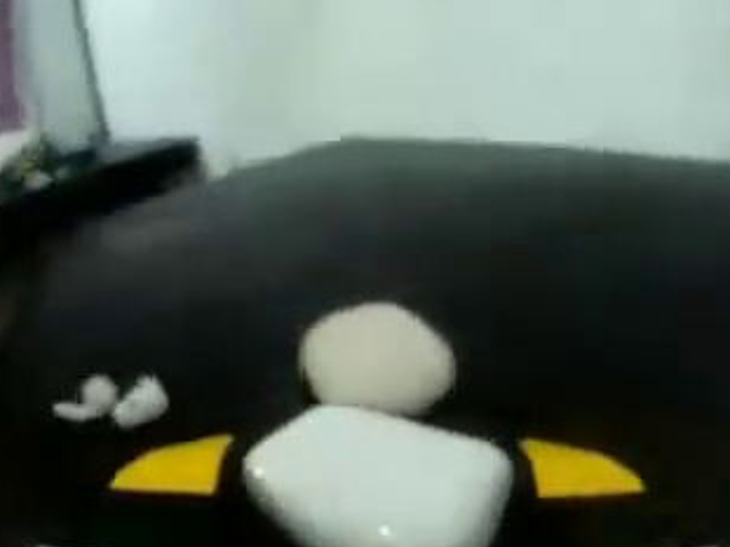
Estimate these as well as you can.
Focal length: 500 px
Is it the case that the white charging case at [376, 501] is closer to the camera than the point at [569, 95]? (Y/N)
Y
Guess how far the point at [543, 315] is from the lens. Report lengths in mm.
220
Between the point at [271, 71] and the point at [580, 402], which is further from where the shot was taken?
point at [271, 71]
